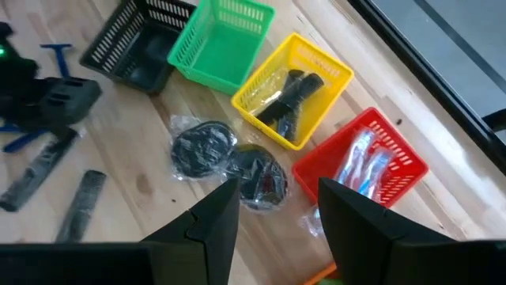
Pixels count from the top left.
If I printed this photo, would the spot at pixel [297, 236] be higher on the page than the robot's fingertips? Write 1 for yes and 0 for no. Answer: 0
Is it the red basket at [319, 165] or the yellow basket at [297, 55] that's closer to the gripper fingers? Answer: the red basket
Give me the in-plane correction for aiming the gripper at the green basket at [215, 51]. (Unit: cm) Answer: 8 centimetres to the left and 5 centimetres up
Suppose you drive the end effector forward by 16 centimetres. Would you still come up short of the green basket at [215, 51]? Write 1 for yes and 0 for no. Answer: 1
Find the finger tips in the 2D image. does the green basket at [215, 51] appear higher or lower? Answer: higher
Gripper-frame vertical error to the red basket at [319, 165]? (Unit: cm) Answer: 11 centimetres down
